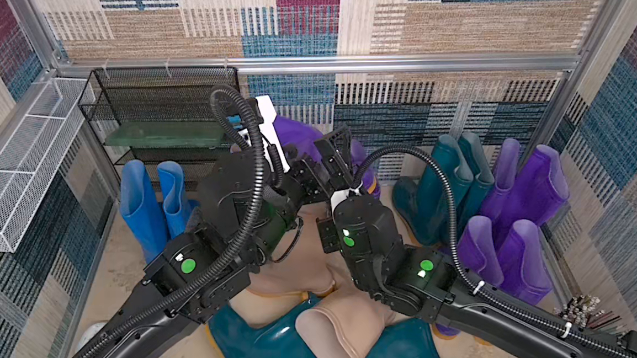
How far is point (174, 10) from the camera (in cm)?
87.1
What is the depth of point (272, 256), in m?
0.45
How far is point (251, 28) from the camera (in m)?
0.91
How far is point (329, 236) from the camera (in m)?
0.63
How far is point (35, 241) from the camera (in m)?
0.89
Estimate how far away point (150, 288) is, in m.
0.42
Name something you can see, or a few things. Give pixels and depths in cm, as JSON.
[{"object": "green pad on shelf", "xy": [126, 134], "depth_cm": 99.7}]
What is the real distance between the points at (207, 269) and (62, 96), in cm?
77.3
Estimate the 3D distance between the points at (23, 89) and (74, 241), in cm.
36.7
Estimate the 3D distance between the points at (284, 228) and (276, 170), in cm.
7.9
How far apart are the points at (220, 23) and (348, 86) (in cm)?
33.2
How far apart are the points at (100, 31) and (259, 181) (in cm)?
79.5
